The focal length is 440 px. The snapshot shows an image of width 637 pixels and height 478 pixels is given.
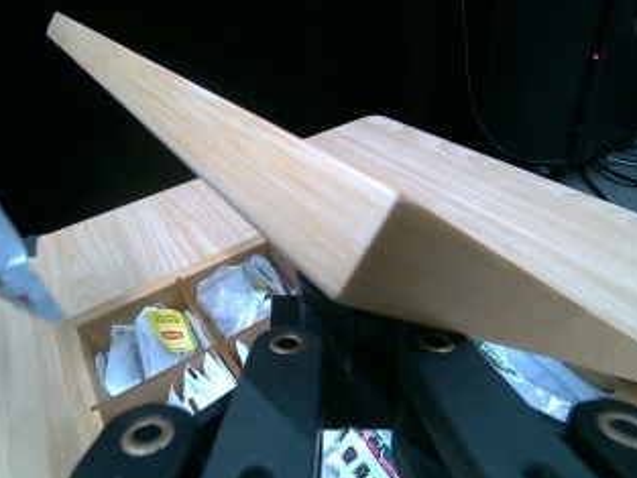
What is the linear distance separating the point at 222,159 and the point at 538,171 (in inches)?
71.16

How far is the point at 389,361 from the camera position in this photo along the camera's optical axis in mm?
77

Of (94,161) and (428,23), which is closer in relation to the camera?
(94,161)

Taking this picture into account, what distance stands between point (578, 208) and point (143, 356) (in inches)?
16.35

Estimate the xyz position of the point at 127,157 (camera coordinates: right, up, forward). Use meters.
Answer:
(-0.454, 0.193, 1.024)

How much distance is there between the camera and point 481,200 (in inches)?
18.46

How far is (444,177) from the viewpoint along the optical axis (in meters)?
0.510

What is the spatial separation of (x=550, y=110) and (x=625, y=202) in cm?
43.2

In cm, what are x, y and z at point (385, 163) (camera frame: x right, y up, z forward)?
(8.2, 9.3, 55.0)

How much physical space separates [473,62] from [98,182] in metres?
1.252

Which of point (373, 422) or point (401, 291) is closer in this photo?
point (401, 291)

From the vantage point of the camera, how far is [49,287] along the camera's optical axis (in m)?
0.412

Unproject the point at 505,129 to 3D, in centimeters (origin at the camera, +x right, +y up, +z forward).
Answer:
(67.7, 39.9, 163.5)

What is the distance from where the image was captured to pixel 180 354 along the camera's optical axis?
0.841ft

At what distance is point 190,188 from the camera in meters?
0.545

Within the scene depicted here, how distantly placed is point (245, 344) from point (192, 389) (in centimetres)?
3.7

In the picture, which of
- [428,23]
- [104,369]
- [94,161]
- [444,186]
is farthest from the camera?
[428,23]

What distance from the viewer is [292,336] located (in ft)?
0.241

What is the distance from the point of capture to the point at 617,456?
0.052m

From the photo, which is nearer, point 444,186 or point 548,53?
point 444,186

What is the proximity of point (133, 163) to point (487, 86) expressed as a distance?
1228mm

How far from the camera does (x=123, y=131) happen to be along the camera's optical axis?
99.4cm

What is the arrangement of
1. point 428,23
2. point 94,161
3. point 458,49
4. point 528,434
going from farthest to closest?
point 458,49, point 428,23, point 94,161, point 528,434
